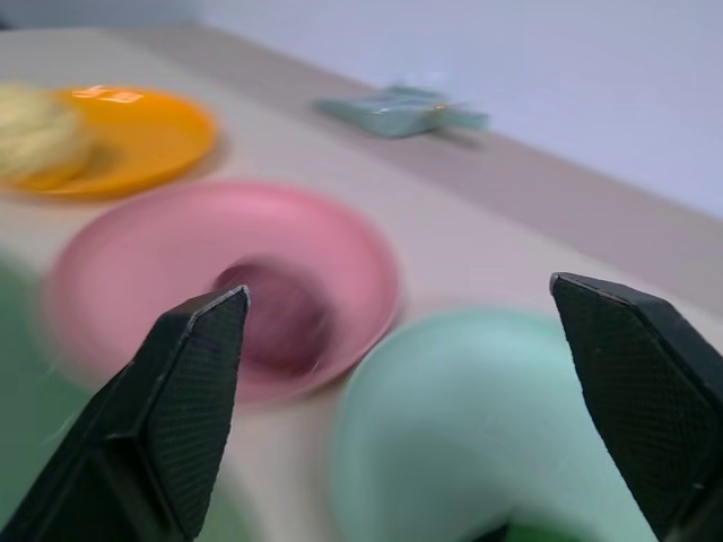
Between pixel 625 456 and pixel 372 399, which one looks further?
pixel 372 399

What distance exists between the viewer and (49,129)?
308mm

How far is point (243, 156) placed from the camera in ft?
1.354

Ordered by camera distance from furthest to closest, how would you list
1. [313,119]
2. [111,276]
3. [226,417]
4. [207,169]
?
1. [313,119]
2. [207,169]
3. [111,276]
4. [226,417]

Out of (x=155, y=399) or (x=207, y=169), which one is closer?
(x=155, y=399)

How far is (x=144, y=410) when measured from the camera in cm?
5.9

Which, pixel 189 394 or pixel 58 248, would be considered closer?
pixel 189 394

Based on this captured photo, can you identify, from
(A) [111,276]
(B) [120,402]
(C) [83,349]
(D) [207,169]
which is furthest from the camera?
(D) [207,169]

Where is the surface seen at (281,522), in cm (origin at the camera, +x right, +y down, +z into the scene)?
(-2.9, 10.0, 17.5)

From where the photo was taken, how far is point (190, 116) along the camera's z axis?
429 mm

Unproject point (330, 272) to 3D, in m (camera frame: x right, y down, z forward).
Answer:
(-0.016, 0.002, 0.285)

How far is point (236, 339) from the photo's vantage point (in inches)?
3.56

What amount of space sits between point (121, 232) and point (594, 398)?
11.51 inches

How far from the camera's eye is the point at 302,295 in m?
0.211

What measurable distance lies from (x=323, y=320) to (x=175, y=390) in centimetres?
15.5

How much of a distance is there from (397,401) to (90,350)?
5.94 inches

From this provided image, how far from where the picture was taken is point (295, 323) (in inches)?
8.13

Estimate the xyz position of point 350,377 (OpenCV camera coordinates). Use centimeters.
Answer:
(-0.3, 5.5, 22.9)

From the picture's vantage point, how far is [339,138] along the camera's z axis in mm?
476

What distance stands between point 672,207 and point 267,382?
0.452 meters

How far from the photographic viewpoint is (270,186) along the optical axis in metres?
0.338

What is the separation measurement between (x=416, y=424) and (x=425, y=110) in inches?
15.26

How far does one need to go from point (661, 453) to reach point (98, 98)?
0.521 meters
